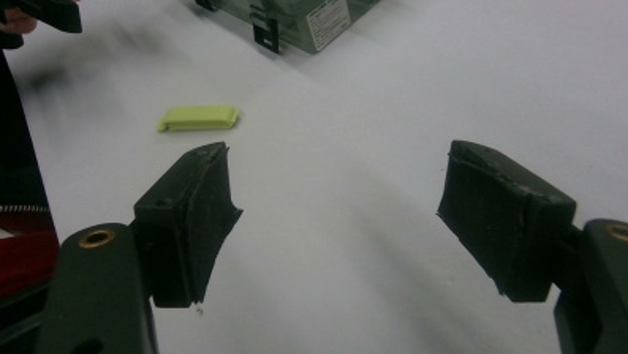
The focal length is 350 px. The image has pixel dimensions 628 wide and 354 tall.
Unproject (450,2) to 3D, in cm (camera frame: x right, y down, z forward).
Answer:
(9.4, -12.1, 23.5)

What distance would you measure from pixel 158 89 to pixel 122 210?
11.4cm

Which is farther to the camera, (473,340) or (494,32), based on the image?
(494,32)

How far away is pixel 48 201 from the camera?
24.5 cm

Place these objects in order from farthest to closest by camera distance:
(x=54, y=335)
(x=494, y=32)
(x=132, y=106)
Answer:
(x=132, y=106)
(x=494, y=32)
(x=54, y=335)

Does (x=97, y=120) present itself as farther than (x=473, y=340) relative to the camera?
Yes

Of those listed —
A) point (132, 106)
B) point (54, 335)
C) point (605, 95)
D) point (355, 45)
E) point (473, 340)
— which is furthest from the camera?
point (132, 106)

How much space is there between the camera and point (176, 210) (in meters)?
0.070

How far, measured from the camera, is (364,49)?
0.232 meters

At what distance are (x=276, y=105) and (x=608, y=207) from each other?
179 mm

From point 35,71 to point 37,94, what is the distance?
5.2cm

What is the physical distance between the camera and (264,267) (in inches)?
6.53

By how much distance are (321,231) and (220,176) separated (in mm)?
84

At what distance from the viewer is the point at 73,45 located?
0.380 meters

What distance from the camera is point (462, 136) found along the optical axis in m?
0.173

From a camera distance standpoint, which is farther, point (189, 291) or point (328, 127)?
point (328, 127)

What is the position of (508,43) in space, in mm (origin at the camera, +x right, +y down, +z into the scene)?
(113, -78, 198)

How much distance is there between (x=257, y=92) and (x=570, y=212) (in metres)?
0.205

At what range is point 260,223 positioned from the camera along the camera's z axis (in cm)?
18.1

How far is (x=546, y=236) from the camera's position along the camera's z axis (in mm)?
72

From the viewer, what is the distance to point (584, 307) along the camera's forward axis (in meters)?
0.064

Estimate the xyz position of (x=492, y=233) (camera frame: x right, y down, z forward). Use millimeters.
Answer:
(42, 13, 82)

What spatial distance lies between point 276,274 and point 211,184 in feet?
0.291
